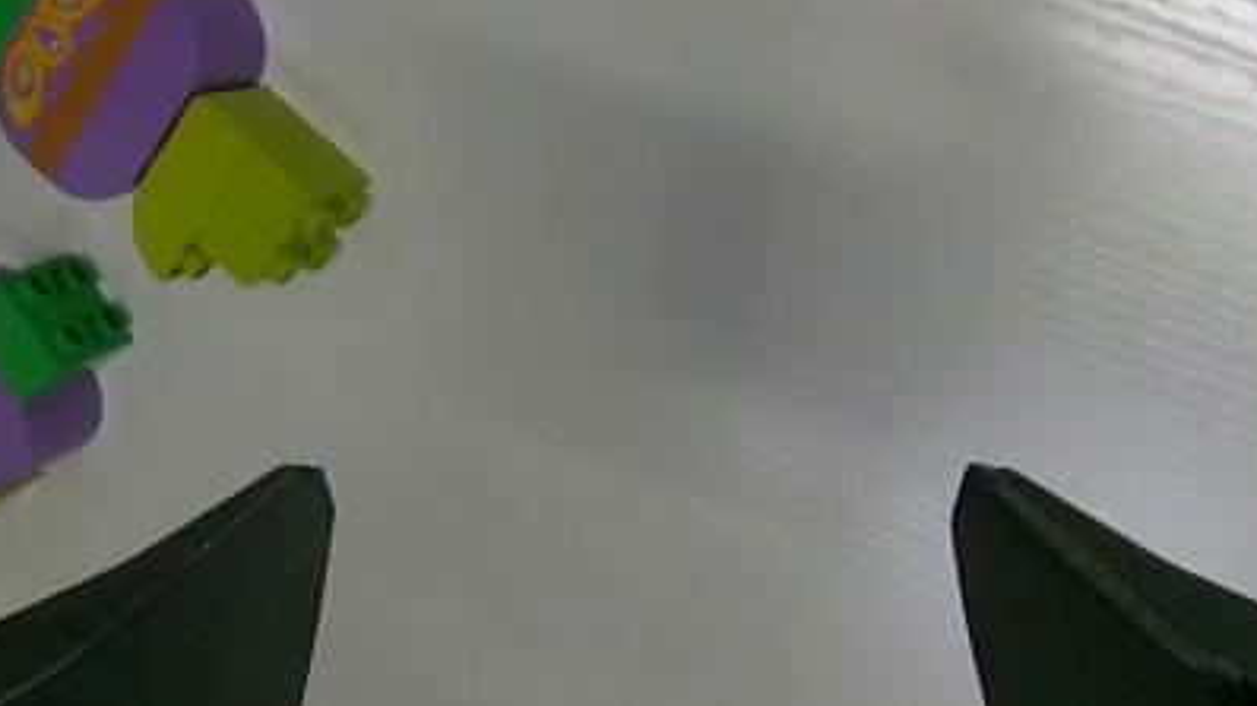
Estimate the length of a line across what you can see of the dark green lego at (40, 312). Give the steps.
True size ≈ 3.1 cm
Opposite edges: (16, 273), (78, 372)
Apparent size = √((78 - 16)² + (372 - 273)²) = 117 px
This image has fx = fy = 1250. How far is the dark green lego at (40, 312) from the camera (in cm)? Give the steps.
Depth = focal length · true size / apparent size = 1250 · 3.1 / 117 = 33.1 cm
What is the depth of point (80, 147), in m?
0.32
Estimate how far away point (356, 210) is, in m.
0.33
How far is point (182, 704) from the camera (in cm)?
10.2
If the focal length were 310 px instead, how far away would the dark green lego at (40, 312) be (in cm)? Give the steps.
Depth = focal length · true size / apparent size = 310 · 3.1 / 117 = 8.2 cm
